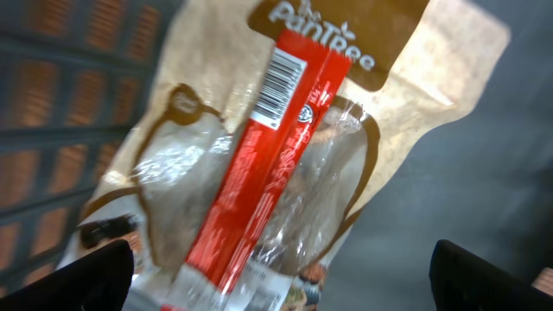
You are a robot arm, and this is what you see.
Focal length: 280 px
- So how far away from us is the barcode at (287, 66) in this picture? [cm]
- About 12.3 centimeters from the camera.
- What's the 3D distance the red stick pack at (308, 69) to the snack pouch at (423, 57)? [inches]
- 2.2 inches or so.
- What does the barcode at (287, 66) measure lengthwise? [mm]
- It's about 33 millimeters long.
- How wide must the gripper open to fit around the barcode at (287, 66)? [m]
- Roughly 0.014 meters.
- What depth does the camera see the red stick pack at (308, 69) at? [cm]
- 12.2 centimeters from the camera.
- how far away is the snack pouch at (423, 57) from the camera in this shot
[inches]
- Approximately 5.1 inches.
